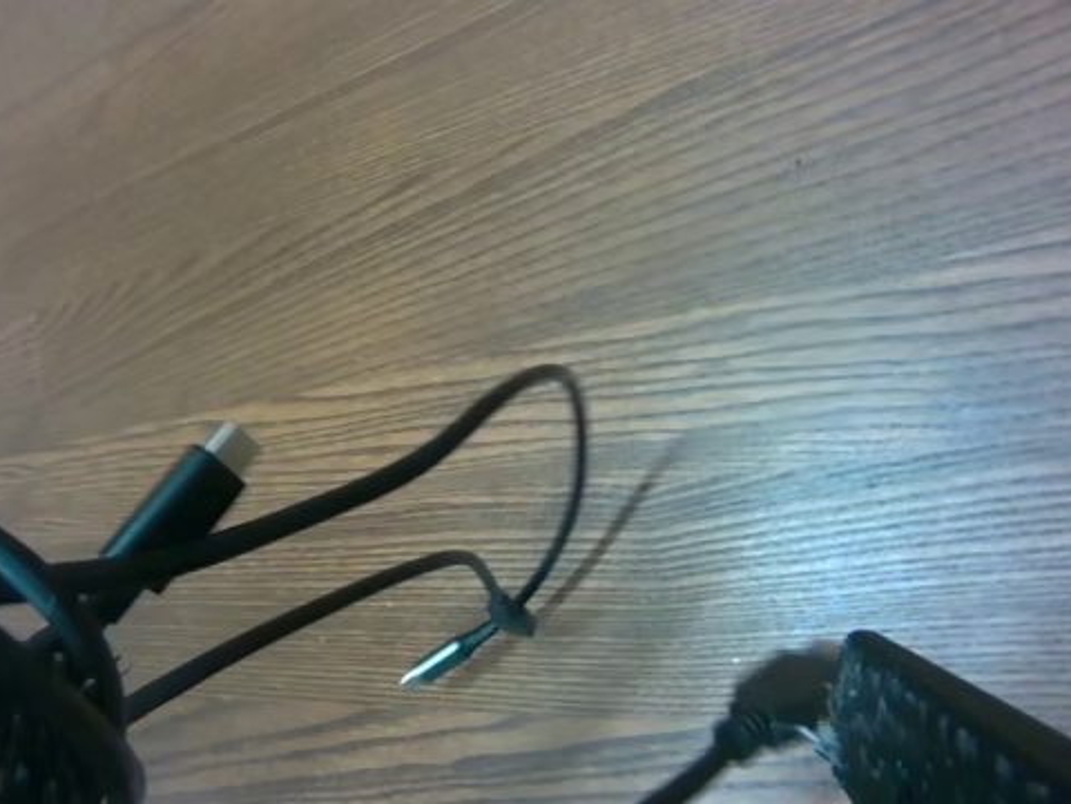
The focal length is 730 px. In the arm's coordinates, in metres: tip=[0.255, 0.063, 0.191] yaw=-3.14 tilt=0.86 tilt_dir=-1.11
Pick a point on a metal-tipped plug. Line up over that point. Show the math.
Metal-tipped plug: pixel (442, 659)
Spot straight below the gripper: (736, 647)
Offset right in the image: about -0.126 m
Offset up in the image: about -0.006 m
Image right, in the arm's axes = (cos(yaw), sin(yaw)) = (cos(-3.14), sin(-3.14)) = (-1.000, -0.002)
Image up, in the arm's axes = (-sin(yaw), cos(yaw)) = (0.002, -1.000)
Move = offset right * image right + offset up * image up = -0.126 * (-1.000, -0.002) + (-0.006) * (0.002, -1.000) = (0.126, 0.006) m
Target = tip + move = (0.255, 0.063) + (0.126, 0.006) = (0.381, 0.069) m
Distance to move = sqrt(0.126^2 + 0.006^2) = 0.126 m
Lined up before the move (within 0.02 m)? 0.126 >= 0.02, so no
